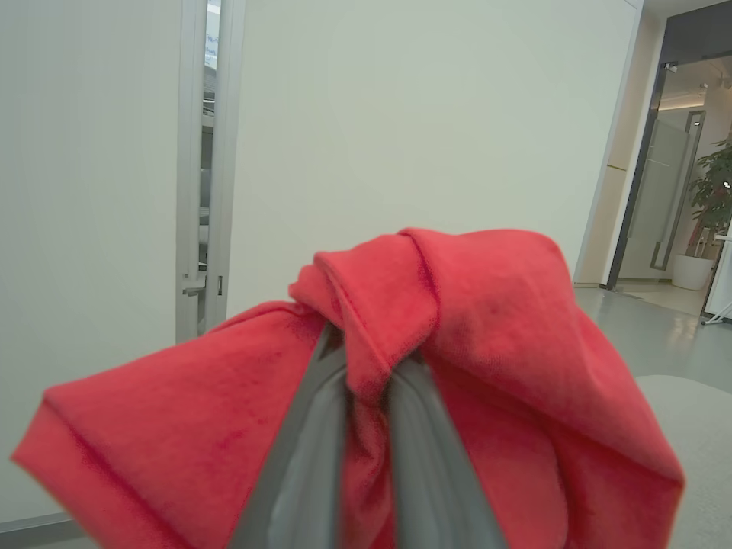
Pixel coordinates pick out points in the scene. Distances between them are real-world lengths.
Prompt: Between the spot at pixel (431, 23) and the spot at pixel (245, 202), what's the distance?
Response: 0.452 m

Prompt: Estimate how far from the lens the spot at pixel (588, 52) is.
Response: 0.829 m

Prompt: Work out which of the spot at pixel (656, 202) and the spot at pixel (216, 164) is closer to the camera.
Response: the spot at pixel (216, 164)

